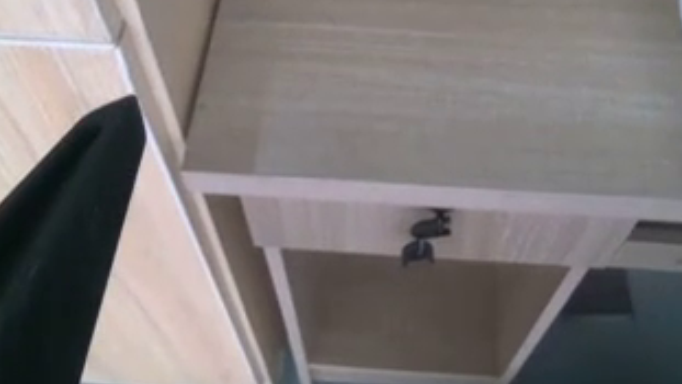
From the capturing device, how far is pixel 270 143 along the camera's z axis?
48.7 cm

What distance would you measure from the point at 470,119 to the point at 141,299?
0.410 meters

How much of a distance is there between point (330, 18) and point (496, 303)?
0.605 metres

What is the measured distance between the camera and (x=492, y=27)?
21.17 inches

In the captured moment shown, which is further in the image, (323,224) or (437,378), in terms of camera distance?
(437,378)

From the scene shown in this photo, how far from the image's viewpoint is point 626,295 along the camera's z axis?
1.183 m

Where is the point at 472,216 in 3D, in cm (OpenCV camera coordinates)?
(9.4, 1.8, 52.8)

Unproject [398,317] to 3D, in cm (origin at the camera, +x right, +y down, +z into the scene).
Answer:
(8.0, 17.5, 103.6)

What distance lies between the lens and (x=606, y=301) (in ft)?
3.858

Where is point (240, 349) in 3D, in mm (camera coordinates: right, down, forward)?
(-117, 184, 864)

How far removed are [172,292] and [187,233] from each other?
0.482 feet

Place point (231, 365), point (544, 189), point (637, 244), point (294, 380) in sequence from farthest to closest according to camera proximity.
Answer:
point (294, 380) > point (231, 365) > point (637, 244) > point (544, 189)

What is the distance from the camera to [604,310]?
3.841 feet

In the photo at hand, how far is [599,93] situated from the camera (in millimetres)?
507

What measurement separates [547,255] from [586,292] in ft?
2.134

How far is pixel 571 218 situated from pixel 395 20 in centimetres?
19.3

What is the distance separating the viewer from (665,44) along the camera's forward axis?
0.530 meters

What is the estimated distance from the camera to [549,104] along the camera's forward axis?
50.2 centimetres

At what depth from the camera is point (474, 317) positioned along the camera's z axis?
103.7 cm

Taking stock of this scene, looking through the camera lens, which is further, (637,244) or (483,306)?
(483,306)

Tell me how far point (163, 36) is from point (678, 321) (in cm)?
101.4

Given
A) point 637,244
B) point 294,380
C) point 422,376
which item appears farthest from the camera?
point 294,380

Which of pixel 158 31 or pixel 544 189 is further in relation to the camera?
pixel 544 189
